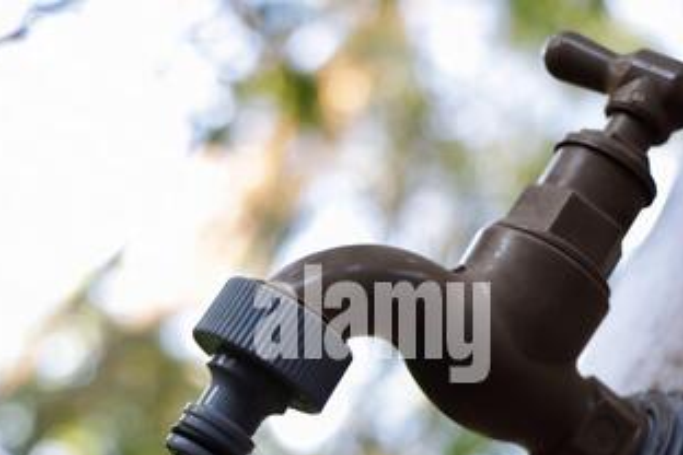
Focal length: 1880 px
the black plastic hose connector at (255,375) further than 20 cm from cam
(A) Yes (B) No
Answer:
(A) Yes
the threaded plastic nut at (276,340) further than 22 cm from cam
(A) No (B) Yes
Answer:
(B) Yes
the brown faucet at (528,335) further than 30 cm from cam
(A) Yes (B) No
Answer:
(A) Yes
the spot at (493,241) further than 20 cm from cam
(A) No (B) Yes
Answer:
(B) Yes
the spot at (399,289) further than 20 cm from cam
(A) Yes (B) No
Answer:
(A) Yes
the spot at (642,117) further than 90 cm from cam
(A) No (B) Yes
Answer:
(A) No
